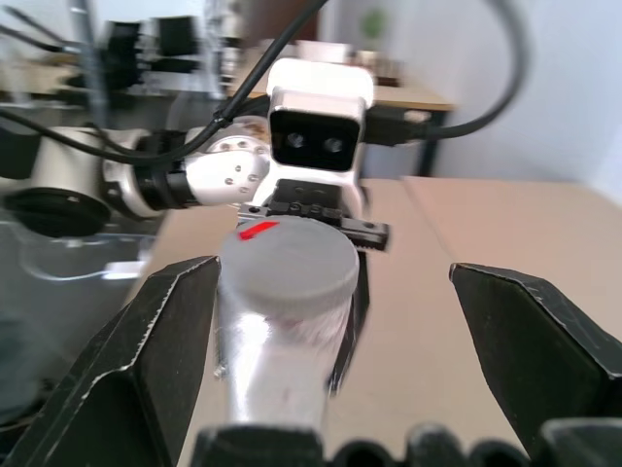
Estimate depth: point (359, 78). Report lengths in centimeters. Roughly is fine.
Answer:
Close to 17 cm.
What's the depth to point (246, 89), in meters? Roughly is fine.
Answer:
0.21 m.
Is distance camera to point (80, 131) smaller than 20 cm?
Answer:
No.
